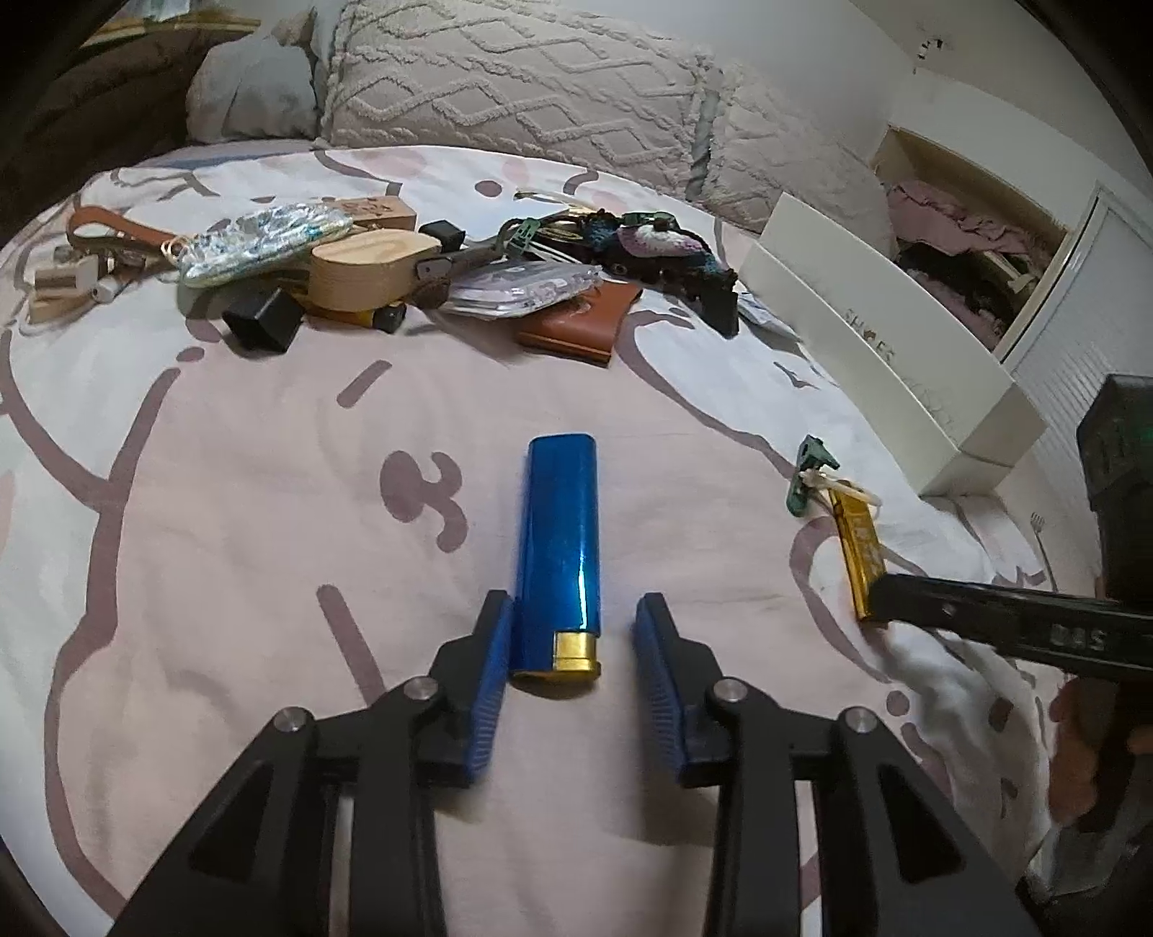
The width of the blue lighter at pixel (558, 577) is 21 millimetres.
In this image, the depth of the blue lighter at pixel (558, 577) is roughly 117 millimetres.
By my estimate, the bedspread at pixel (230, 538) is 94 millimetres from the camera.
The distance separating the blue lighter at pixel (558, 577) and the bedspread at pixel (230, 538) is roughly 93 millimetres.
